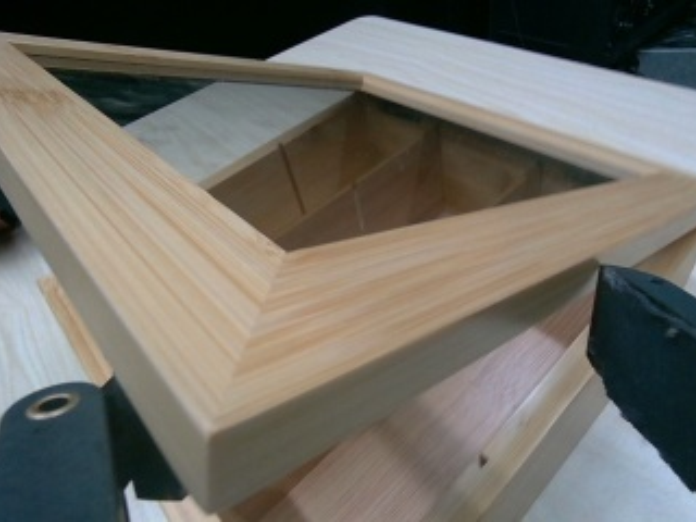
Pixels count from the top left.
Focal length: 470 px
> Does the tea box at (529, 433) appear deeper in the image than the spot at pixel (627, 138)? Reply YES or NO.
NO.
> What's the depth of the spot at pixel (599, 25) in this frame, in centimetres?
147.8 cm.
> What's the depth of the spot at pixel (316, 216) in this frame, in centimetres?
24.8 cm.
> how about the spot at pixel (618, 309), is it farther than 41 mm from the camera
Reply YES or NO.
YES.
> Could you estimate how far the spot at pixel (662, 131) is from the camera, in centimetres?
35.3 cm.
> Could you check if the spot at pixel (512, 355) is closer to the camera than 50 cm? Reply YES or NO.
YES.
